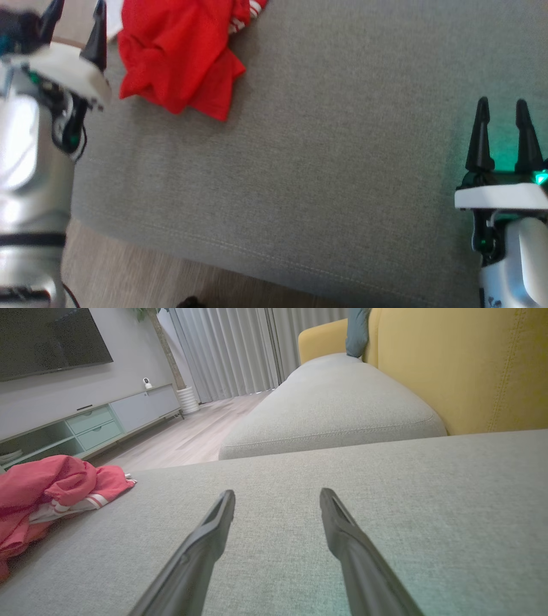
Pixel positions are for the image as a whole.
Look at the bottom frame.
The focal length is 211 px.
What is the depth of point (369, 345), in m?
1.351
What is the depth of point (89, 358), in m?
2.088
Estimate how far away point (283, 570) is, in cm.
14.3
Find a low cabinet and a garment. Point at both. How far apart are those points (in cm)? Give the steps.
Low cabinet: at (85, 424), depth: about 180.8 cm
Garment: at (47, 491), depth: about 25.7 cm
Offset across the image: about 146.4 cm
Depth offset = 180.8 - 25.7 = 155.1 cm
Distance = sqrt(offset across the image^2 + depth offset^2) = sqrt(146.4^2 + 155.1^2) = 213.3 cm
